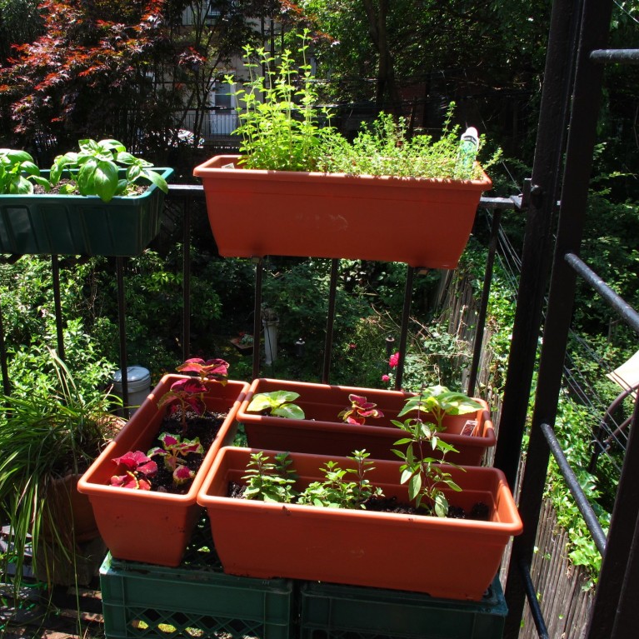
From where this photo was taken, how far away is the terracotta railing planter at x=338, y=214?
6.3ft
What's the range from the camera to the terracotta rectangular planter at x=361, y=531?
5.6ft
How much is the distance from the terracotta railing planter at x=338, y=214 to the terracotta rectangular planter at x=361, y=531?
2.0ft
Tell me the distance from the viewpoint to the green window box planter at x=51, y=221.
6.7ft
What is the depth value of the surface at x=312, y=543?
5.7ft
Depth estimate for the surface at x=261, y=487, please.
5.9ft
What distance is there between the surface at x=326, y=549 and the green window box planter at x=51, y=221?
2.8ft
